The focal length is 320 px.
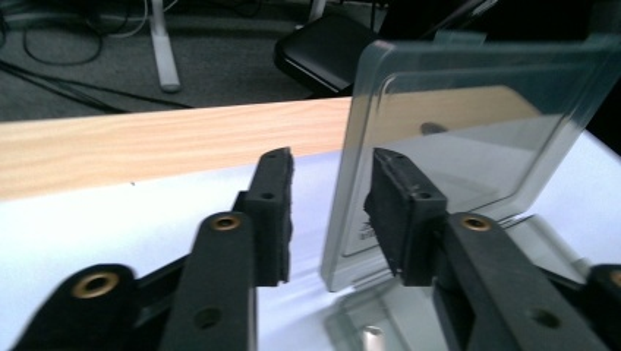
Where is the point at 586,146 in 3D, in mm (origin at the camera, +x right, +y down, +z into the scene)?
(393, -41, 448)

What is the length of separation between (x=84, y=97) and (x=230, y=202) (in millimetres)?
1154

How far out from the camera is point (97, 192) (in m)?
0.220

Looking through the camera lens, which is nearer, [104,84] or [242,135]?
[242,135]

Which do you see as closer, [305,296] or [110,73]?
[305,296]

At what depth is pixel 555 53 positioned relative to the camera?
0.174 meters

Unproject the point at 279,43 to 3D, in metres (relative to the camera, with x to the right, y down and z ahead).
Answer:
(-0.083, -0.353, 0.843)

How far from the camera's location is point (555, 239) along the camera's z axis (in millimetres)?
250

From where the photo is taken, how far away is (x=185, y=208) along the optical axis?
0.755 feet

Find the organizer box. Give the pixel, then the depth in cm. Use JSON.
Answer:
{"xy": [381, 329], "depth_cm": 20.8}

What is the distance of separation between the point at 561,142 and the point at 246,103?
1191 millimetres

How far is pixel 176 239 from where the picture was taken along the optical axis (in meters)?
0.214

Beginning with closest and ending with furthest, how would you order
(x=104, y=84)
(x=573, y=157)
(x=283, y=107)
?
(x=283, y=107) < (x=573, y=157) < (x=104, y=84)

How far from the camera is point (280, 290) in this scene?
0.690 ft

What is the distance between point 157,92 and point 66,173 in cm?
107.1

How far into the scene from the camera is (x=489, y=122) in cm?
18.2

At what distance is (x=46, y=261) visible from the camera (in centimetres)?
18.5

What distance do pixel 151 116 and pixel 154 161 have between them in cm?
5.7
